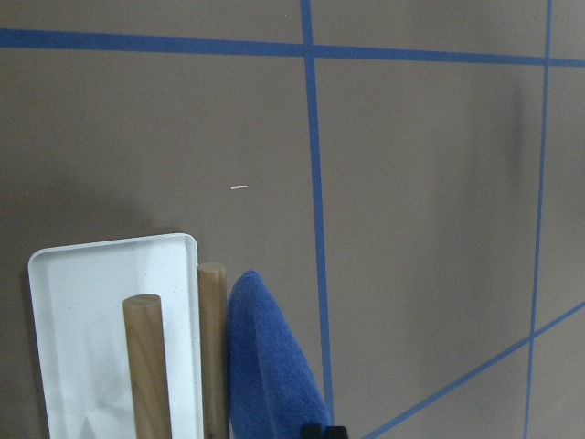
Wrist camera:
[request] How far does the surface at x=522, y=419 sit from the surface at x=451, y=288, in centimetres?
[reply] approx. 25.8 cm
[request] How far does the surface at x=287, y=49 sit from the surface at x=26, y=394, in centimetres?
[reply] approx. 28.4 cm
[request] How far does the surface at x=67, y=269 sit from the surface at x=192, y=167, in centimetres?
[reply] approx. 9.9 cm
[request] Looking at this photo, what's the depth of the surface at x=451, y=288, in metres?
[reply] approx. 0.448 m
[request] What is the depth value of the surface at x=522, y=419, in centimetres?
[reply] approx. 55.8 cm
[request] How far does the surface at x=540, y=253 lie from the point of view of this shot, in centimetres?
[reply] approx. 53.5 cm
